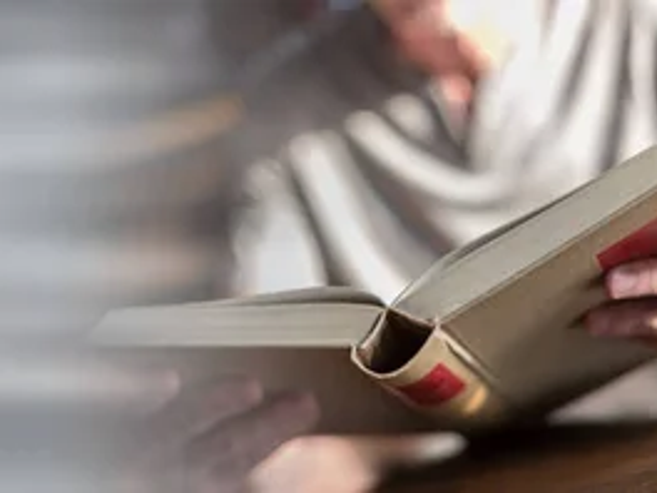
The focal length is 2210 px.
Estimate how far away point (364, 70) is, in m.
1.404
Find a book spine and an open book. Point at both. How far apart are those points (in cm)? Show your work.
Book spine: pixel (444, 387), depth ≈ 94.4 cm
Open book: pixel (449, 314), depth ≈ 89.1 cm
Gap in the image plane ≈ 3.3 cm
Depth gap = 94.4 - 89.1 = 5.3 cm
Total distance = √(gap in the image plane² + depth gap²) = √(3.3² + 5.3²) = 6.2 cm
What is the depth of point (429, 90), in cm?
139.1
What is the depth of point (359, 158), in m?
1.405
